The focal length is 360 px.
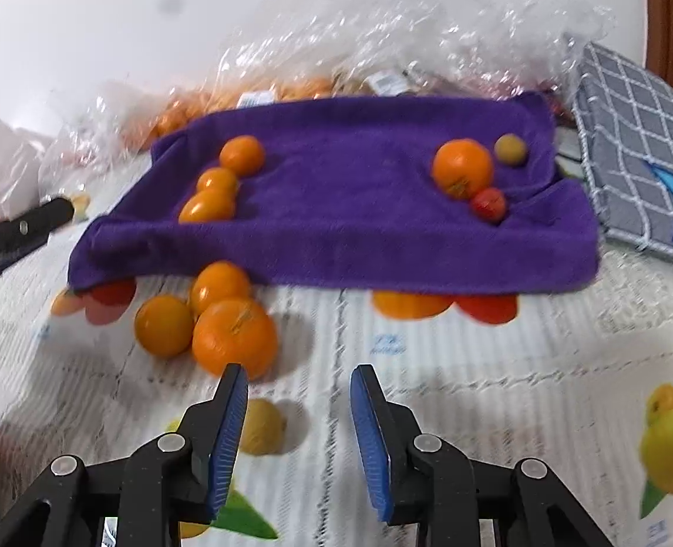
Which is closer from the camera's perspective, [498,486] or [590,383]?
[498,486]

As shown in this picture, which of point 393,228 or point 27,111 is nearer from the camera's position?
point 393,228

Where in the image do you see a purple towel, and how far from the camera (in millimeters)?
(350, 211), 250 millimeters

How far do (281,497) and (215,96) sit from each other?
1.497 ft

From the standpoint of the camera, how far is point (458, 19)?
12.65 inches

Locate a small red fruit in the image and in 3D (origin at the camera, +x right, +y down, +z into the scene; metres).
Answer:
(488, 204), at (0.097, -0.043, 0.212)

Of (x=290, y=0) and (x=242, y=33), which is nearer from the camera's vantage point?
(x=290, y=0)

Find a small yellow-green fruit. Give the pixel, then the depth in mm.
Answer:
(511,148), 259 mm

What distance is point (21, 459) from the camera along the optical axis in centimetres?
13.4

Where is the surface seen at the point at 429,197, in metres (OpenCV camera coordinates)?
(0.067, -0.054, 0.248)

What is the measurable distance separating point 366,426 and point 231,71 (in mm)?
461

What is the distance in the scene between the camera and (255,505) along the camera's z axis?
12.6 centimetres

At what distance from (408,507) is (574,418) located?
0.390 feet

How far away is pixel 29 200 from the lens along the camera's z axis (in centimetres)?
44.3

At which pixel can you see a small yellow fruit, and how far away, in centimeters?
(261, 425), 13.6 centimeters

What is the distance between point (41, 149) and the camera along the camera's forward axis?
0.53 metres

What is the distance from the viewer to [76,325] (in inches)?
8.23

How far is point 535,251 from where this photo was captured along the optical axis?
16.8 centimetres

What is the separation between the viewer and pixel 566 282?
6.78 inches

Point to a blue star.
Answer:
[668, 182]

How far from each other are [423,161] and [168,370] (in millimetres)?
240

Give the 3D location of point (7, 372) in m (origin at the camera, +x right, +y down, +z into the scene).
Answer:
(-0.249, 0.076, 0.183)
